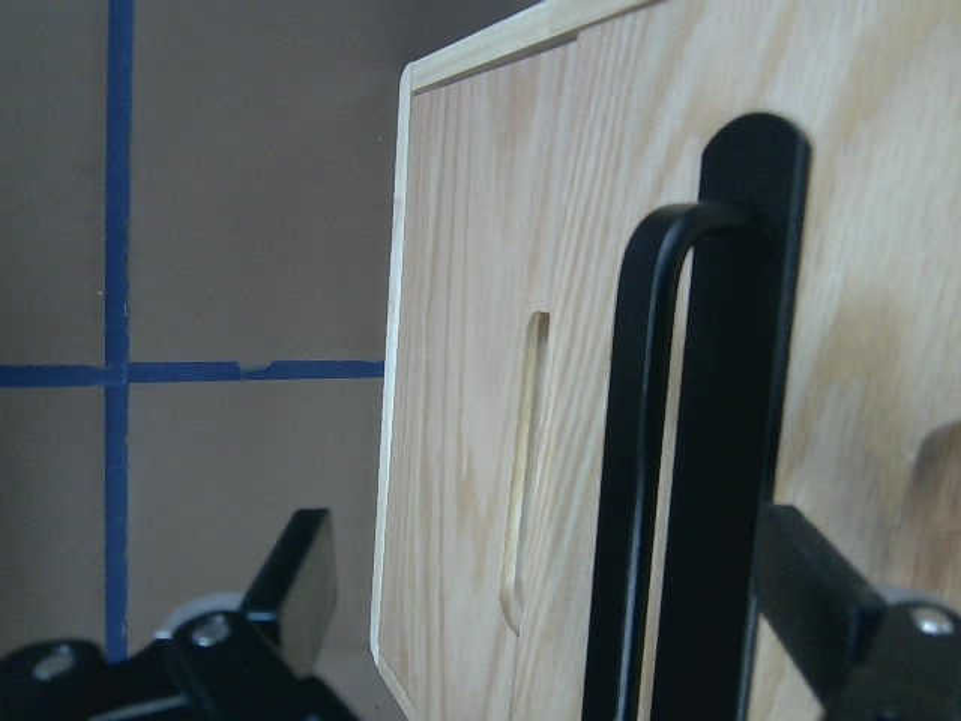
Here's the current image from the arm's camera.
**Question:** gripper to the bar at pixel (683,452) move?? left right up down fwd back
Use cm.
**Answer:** 4 cm to the right, 1 cm up, 2 cm forward.

